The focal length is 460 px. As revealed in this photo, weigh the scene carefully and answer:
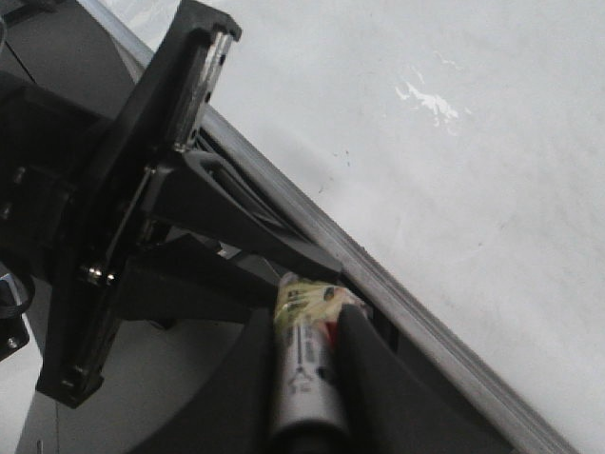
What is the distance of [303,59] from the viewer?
0.31 meters

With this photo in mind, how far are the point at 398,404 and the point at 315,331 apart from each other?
0.03 meters

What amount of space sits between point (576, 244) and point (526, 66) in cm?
8.4

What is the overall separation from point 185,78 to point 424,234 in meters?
0.15

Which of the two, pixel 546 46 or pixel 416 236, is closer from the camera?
pixel 546 46

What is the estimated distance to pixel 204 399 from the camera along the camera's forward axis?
76 mm

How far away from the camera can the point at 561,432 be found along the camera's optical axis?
0.685 ft

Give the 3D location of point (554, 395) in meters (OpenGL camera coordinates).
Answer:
(0.112, -0.075, -0.210)

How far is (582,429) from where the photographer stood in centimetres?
20.3

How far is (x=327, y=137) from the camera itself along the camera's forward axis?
0.976 feet

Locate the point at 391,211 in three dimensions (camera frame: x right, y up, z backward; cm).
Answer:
(5.1, 0.9, -26.6)

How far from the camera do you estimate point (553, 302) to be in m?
0.21

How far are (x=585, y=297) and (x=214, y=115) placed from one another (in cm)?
29.2

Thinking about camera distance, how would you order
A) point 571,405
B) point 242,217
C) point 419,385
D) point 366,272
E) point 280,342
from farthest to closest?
1. point 366,272
2. point 571,405
3. point 242,217
4. point 280,342
5. point 419,385

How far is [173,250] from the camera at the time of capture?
173 mm

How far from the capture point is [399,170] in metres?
0.26

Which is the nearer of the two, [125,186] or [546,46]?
[125,186]

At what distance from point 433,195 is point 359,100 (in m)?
0.08

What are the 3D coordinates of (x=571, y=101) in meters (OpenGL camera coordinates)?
(0.117, 0.055, -0.202)

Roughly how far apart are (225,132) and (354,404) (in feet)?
1.04

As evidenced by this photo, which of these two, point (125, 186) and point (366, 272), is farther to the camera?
point (366, 272)

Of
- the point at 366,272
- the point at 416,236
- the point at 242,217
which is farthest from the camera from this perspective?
the point at 366,272

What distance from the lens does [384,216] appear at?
10.59 inches
